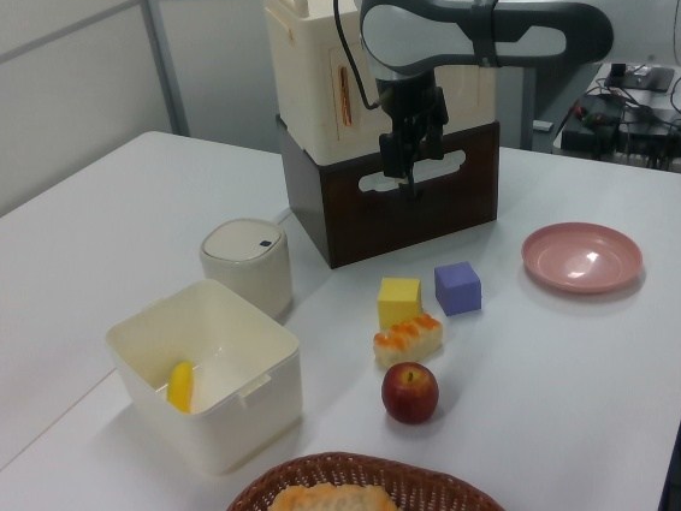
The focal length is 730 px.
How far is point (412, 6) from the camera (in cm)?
71.1
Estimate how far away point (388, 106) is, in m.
0.93
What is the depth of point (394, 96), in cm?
91.1
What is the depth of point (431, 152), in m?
1.04
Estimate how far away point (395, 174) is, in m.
0.94
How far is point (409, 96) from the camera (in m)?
0.91
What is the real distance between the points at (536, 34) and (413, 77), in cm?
26.7
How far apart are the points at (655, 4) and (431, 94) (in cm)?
33.7
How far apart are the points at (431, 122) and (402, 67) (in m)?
0.21
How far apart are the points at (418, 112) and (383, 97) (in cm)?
4.8
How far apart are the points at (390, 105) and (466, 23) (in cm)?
24.5
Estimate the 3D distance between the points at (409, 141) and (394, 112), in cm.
4.7
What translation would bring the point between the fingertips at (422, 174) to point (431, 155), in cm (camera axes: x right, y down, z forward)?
1.5, -2.9, 3.0
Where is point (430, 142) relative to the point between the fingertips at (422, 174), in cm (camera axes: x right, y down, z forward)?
1.2, -4.7, 1.6
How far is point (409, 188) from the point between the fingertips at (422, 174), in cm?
5.3
